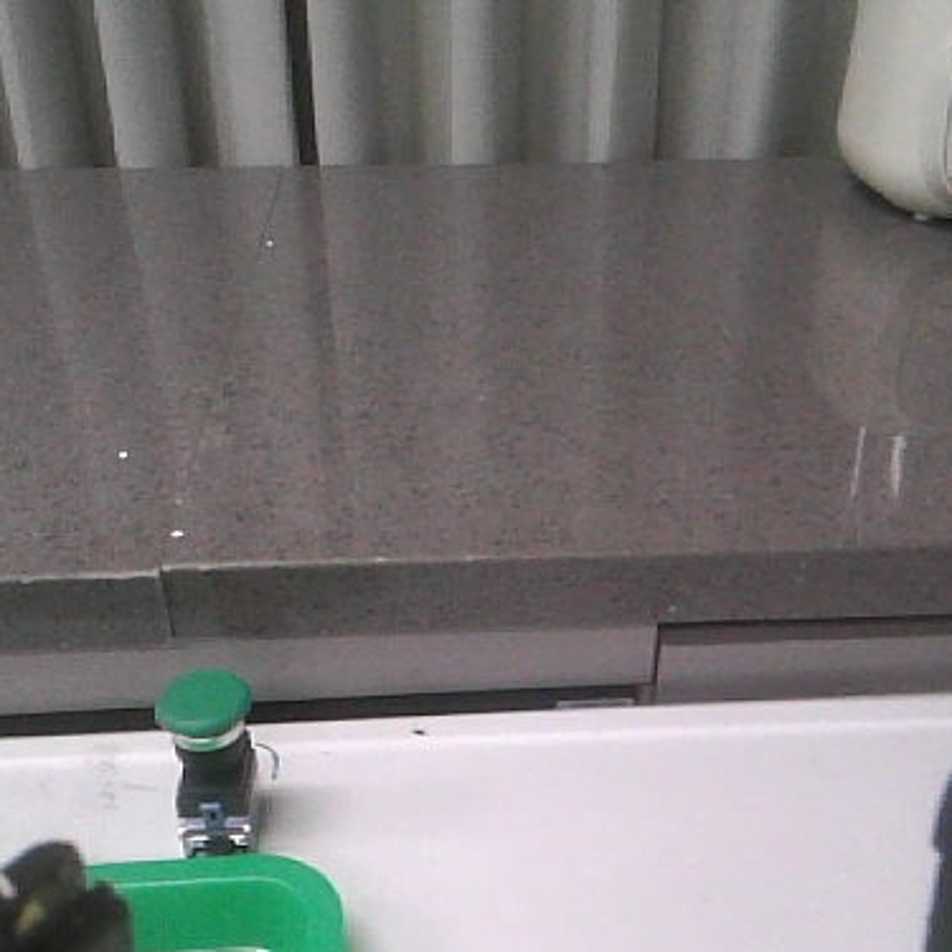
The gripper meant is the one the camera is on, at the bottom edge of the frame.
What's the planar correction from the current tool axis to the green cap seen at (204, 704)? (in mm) 123 millimetres left / 154 millimetres down
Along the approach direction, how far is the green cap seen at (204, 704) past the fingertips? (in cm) 35.8 centimetres
